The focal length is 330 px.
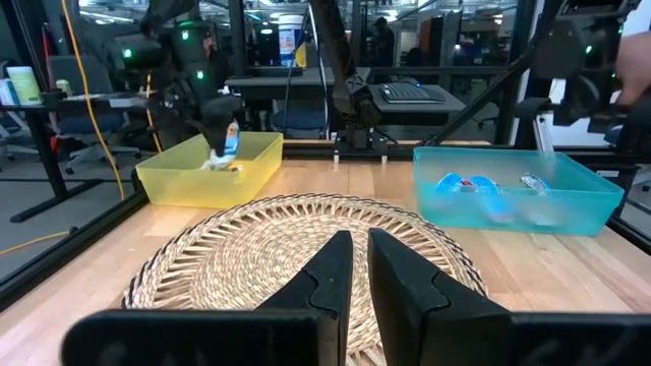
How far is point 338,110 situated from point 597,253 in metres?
0.510

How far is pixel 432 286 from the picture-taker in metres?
0.066

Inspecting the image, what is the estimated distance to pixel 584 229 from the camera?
43.4 cm

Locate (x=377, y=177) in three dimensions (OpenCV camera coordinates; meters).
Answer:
(0.100, -0.018, 0.667)

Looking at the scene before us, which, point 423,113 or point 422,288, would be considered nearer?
point 422,288

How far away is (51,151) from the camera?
266.3 cm

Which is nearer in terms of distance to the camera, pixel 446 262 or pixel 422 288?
pixel 422 288

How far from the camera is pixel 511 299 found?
33.7 centimetres

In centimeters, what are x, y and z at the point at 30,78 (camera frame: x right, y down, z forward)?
(-189.9, -68.3, 207.4)

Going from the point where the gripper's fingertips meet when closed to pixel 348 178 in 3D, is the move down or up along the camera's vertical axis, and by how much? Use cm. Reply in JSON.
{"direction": "up", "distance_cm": 3.4}

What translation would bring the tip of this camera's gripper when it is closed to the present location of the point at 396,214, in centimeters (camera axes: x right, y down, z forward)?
(9.0, 2.2, 37.7)

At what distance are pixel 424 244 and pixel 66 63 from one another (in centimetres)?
284.5

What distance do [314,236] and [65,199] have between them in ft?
10.558

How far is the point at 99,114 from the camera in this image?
2.006 meters

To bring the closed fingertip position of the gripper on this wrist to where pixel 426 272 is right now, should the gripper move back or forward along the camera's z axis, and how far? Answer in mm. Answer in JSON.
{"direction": "back", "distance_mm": 37}

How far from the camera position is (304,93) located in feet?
3.492

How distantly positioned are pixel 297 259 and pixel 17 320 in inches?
10.90

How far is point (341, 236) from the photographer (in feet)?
0.323

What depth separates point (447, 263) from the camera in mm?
382

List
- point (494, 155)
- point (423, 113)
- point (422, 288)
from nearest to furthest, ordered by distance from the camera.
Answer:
point (422, 288)
point (494, 155)
point (423, 113)

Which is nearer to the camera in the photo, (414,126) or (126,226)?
(126,226)

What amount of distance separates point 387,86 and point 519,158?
0.832 meters

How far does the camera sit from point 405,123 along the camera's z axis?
3.539 feet

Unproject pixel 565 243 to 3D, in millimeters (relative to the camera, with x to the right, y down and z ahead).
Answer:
(313, 76, 430)

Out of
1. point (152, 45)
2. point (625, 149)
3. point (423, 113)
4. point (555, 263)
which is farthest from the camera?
point (423, 113)

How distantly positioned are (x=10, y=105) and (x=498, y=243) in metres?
2.820

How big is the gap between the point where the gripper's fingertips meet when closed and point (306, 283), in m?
0.045
